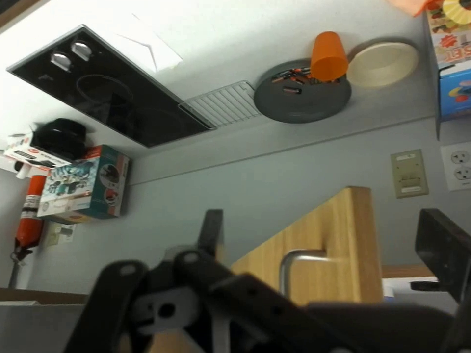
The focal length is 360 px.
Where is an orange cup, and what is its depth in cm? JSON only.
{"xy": [329, 56], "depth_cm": 73.3}
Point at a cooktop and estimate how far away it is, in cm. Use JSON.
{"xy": [111, 93], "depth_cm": 99.7}
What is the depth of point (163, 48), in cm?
83.4
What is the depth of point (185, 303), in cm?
11.6
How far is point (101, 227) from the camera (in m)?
1.39
